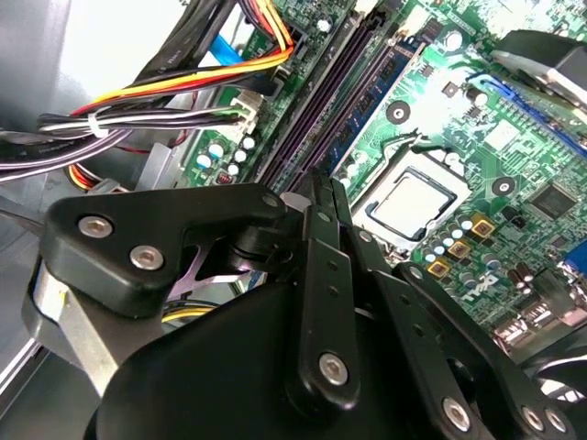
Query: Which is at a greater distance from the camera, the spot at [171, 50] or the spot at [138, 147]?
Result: The spot at [138, 147] is deeper.
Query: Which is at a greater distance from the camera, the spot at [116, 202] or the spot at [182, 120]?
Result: The spot at [182, 120] is deeper.
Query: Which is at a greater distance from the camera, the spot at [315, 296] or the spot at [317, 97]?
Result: The spot at [317, 97] is deeper.
